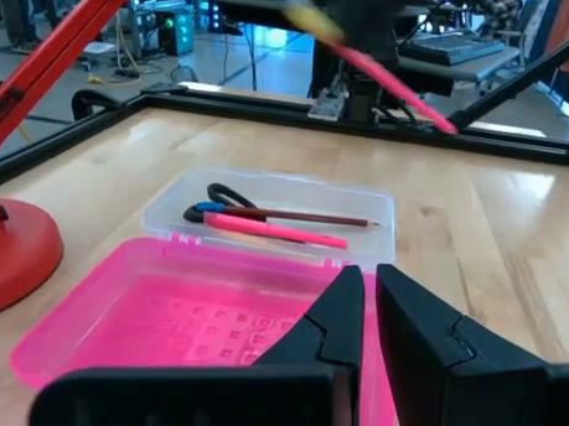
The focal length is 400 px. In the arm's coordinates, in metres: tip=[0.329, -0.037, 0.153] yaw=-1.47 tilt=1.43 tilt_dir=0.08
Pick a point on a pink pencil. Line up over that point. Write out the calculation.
Pink pencil: at (283, 232)
Where the gripper would land: below the picture
Gap right in the picture ≈ -0.037 m
Gap up in the picture ≈ 0.232 m
Picture right, in the arm's axes = (cos(yaw), sin(yaw)) = (cos(-1.47), sin(-1.47)) = (0.101, -0.995)
Picture up, in the arm's axes = (-sin(yaw), cos(yaw)) = (0.995, 0.101)
Move = gap right × picture right + gap up × picture up = -0.037 × (0.101, -0.995) + 0.232 × (0.995, 0.101) = (0.227, 0.060) m
Goal = tip + move = (0.329, -0.037) + (0.227, 0.060) = (0.556, 0.023) m
Distance to move = √(0.227² + 0.060²) = 0.235 m
Lined up before the move (within 0.02 m)? 0.235 ≥ 0.02, so no
